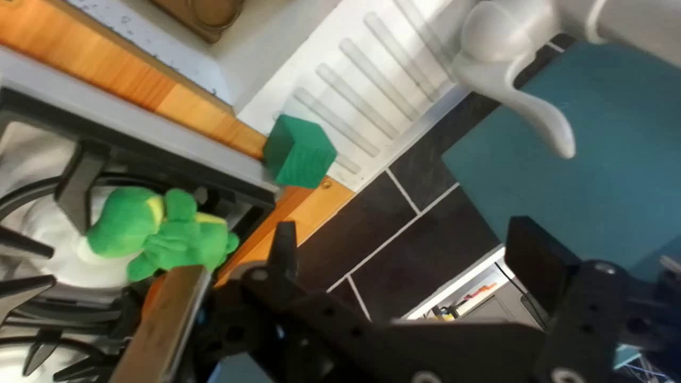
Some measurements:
- Measure the width of the green block from the image. (Unit: m)
- 0.039 m.
- From this vantage point, how far off is the green plush toy? (Unit: m)
- 0.186 m.
- I want to know how far the green block is from the camera. (Unit: m)
- 0.207 m.
